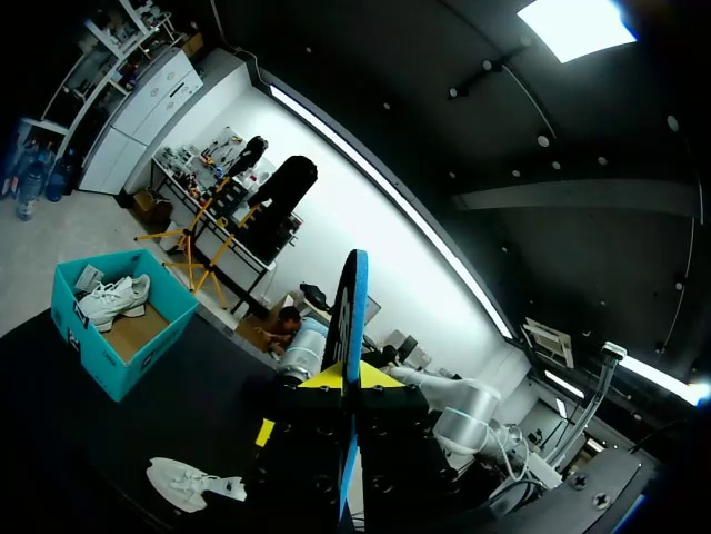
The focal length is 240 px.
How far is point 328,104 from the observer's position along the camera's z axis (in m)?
2.58

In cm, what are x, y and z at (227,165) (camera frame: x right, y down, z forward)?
(-178.8, -152.4, 272.9)

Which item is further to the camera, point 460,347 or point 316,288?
point 460,347

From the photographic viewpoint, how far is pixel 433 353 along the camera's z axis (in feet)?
12.72

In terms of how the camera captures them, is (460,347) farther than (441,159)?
Yes

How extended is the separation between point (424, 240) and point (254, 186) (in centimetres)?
263.9

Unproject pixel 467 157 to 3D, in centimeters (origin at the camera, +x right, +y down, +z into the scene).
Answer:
(138.9, -140.9, 237.7)

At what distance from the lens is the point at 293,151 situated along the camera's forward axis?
2.93 metres

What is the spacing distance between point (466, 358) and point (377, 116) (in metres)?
4.54

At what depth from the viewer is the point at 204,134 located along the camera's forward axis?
2550 mm

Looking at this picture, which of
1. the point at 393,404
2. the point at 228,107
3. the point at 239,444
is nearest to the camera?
the point at 393,404

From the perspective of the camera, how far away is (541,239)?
2.36m

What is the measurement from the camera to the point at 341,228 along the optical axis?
3218mm

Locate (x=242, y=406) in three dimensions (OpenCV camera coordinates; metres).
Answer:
(-0.350, 0.423, 0.596)

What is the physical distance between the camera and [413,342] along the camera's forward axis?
3211 millimetres

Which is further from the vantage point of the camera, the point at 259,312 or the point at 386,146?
the point at 259,312

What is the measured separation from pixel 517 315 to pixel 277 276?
429.6 cm

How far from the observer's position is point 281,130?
2.85 meters

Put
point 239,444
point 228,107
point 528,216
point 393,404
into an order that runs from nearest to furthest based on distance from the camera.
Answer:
point 393,404 < point 239,444 < point 528,216 < point 228,107

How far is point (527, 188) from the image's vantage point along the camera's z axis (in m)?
1.62

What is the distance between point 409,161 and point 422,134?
1.480 ft

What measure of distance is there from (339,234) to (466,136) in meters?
2.09

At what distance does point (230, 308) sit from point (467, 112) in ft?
11.52
